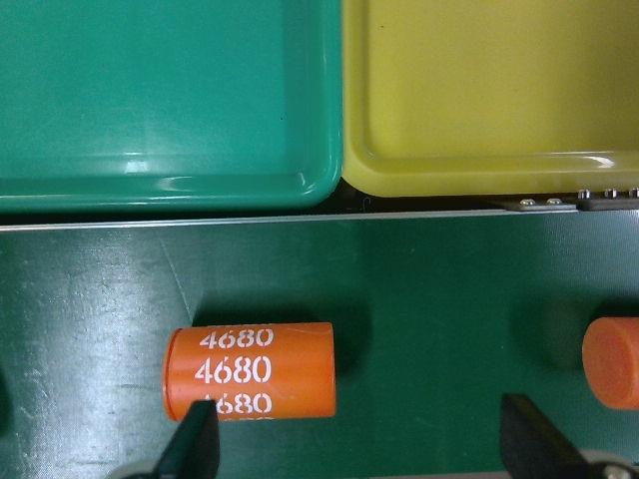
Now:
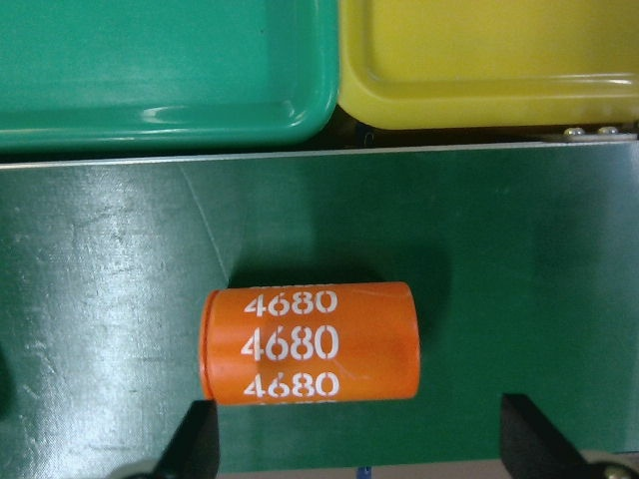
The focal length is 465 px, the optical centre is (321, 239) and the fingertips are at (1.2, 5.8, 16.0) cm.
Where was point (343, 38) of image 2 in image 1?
[346, 125]
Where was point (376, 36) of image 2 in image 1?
[373, 121]
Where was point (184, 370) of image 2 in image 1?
[154, 395]
